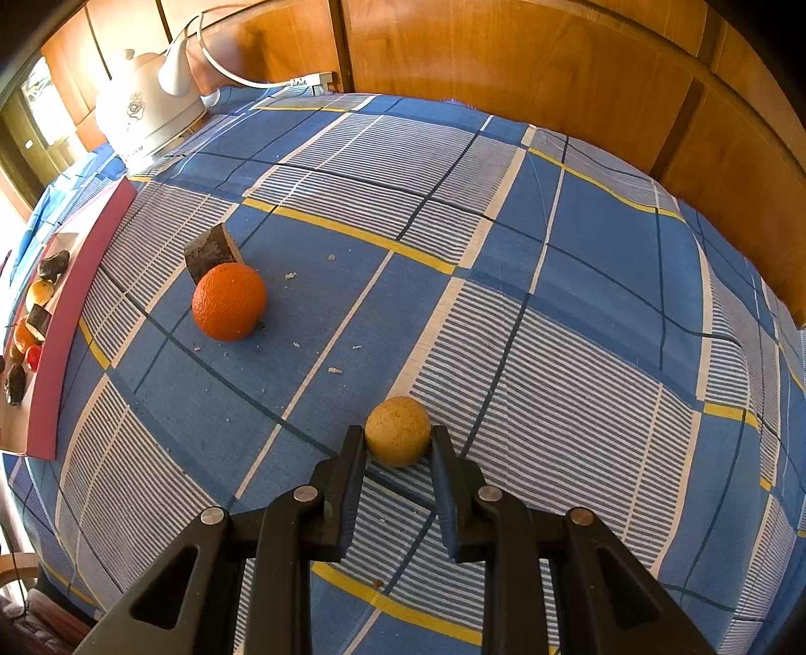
Were the wrist camera rolled upside down about its lens axis, would the orange round citrus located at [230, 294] show up to the right or left of the small pale-yellow round fruit located at [398, 426]?
(A) right (B) left
A

Reading the image from its left edge, does the small pale-yellow round fruit located at [398, 426] come later than the orange round citrus?
(A) no (B) yes
B

Rejecting the object shown higher in the frame, which of the orange round citrus or the small pale-yellow round fruit located at [398, 426] would be chosen?
(A) the small pale-yellow round fruit (B) the orange round citrus
A

